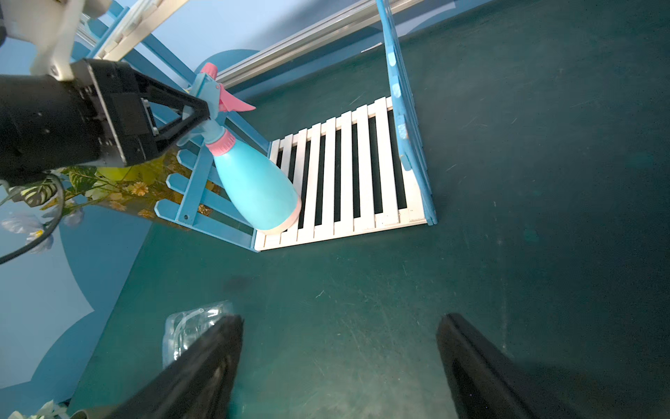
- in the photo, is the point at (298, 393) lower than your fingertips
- Yes.
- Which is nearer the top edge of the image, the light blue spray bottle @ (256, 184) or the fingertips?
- The light blue spray bottle @ (256, 184).
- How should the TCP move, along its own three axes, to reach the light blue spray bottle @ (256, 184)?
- Left by 106mm, down by 36mm and forward by 223mm.
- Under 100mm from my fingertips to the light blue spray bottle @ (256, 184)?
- No.
